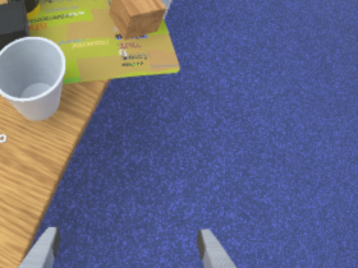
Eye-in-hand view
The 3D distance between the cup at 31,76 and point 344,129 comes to sixty-five inches.
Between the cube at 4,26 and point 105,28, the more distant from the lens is point 105,28.
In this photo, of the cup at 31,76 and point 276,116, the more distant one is point 276,116.
